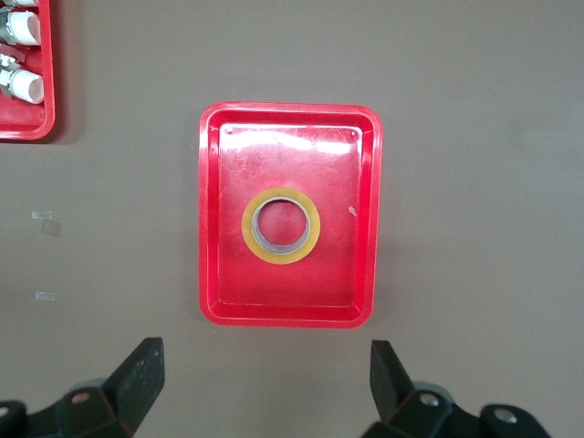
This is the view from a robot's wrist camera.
Operator: How far would I have to move to get from the spot at pixel column 507, row 300 to the spot at pixel column 370, row 111 in a straight line? Give it in centimeters. Leave out the unit.
Robot: 37.5
Operator: I'd like the distance from the camera to the spot at pixel column 442, row 358. Give it in centimeters. Leave out the unit.
Robot: 57.5
Operator: Find the depth of the spot at pixel column 233, row 331. Give it in centimeters. Leave out the unit.
Robot: 57.1
Operator: Checking: how far is the spot at pixel column 338, row 166 from my camera right now? Give it in centimeters. Leave out the unit.
Robot: 54.1
Operator: From this vantage point, how far off is the spot at pixel column 370, row 111? Give it in centimeters. Leave out the unit.
Robot: 50.3
